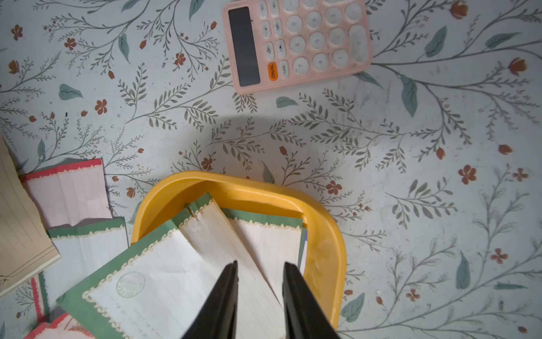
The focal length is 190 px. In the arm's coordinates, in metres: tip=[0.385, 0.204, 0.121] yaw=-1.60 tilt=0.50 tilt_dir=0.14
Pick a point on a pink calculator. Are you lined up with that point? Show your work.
Pink calculator: at (295, 43)
Where the gripper would land: (273, 223)
Gap right in the picture: about 0.021 m
Gap up in the picture: about 0.167 m
Picture right, in the arm's axes = (cos(yaw), sin(yaw)) = (cos(-1.60), sin(-1.60)) = (-0.029, -1.000)
Picture up, in the arm's axes = (-sin(yaw), cos(yaw)) = (1.000, -0.029)
Move = gap right * picture right + gap up * picture up = 0.021 * (-0.029, -1.000) + 0.167 * (1.000, -0.029) = (0.166, -0.026) m
Goal = tip + move = (0.385, 0.204) + (0.166, -0.026) = (0.551, 0.178) m
Length of the move = sqrt(0.166^2 + (-0.026)^2) = 0.168 m
Lined up (within 0.02 m)? 0.168 >= 0.02, so no
